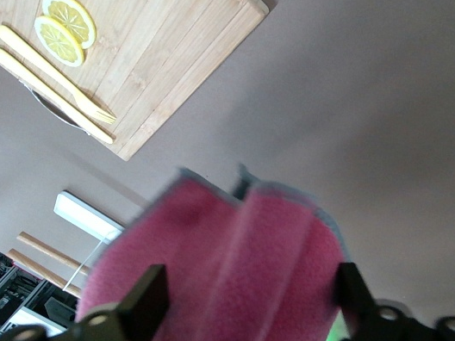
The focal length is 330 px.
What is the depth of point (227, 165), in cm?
43.5
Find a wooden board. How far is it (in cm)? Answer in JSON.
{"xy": [171, 9], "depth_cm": 29.7}
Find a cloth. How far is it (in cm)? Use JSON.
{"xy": [252, 261], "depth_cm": 13.6}
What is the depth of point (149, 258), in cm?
16.2
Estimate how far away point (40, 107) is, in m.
0.476
